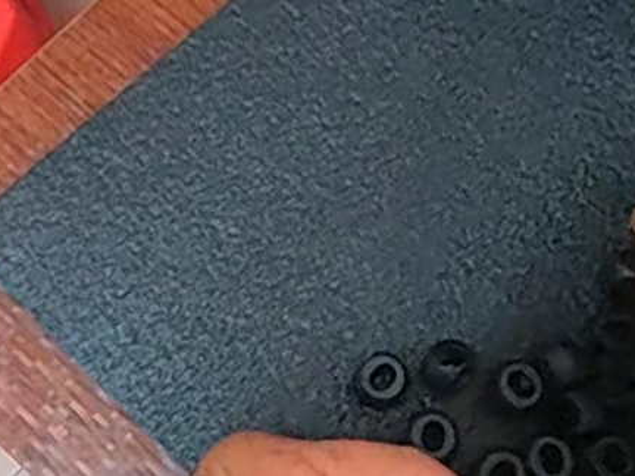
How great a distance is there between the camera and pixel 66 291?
0.955 feet

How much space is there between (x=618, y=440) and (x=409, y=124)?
0.422 feet

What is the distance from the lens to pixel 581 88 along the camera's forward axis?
32.4cm

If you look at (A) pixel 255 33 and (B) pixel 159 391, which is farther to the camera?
(A) pixel 255 33

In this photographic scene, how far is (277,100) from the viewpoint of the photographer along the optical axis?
31.7cm

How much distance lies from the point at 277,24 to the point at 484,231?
11.0 centimetres

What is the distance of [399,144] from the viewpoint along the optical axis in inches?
12.34

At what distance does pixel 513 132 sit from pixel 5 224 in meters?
0.183

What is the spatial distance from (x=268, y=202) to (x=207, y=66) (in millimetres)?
58

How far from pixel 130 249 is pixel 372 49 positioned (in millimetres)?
117

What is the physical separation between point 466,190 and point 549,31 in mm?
74

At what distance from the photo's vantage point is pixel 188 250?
297mm

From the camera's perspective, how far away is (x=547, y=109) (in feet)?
1.052

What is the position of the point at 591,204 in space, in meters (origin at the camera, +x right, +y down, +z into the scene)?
(0.097, -0.012, 0.308)

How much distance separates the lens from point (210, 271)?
0.295 metres

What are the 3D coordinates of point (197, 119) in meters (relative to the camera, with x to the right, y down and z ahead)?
(-0.043, -0.043, 0.312)

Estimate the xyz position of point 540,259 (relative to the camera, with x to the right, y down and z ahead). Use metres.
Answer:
(0.077, 0.007, 0.302)

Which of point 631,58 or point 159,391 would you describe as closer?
point 159,391

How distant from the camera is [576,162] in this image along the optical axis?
1.031 feet

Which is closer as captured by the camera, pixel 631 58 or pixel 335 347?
pixel 335 347

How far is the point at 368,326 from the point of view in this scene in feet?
0.955
